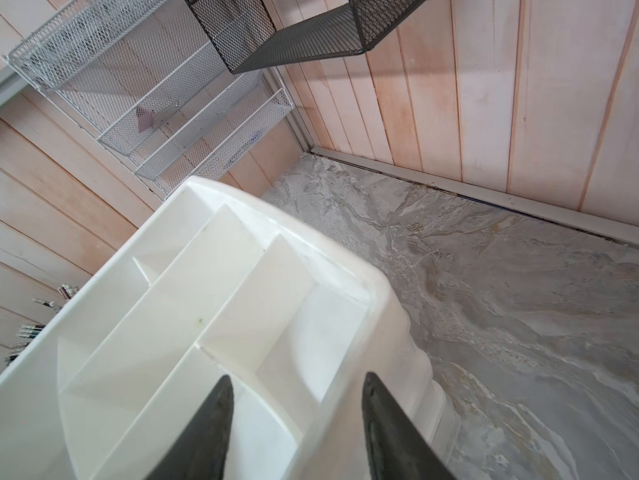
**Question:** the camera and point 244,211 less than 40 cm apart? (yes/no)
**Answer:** yes

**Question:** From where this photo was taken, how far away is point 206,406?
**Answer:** about 7.5 cm

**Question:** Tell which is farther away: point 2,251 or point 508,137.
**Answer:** point 2,251

